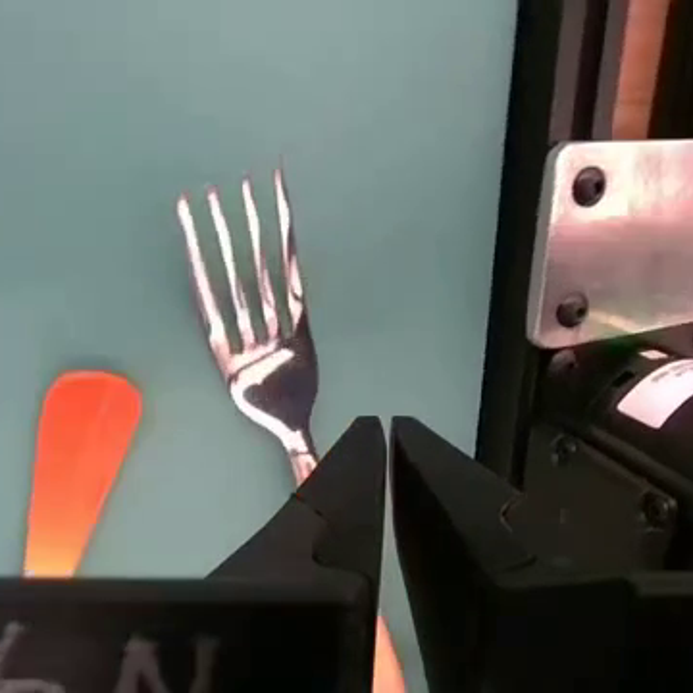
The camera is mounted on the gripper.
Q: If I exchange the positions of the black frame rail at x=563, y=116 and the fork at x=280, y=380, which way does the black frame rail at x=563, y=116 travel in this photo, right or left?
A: Left.
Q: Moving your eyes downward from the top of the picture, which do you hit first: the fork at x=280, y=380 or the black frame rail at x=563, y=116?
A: The black frame rail.
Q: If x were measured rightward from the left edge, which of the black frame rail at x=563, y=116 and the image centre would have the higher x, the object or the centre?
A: The object.
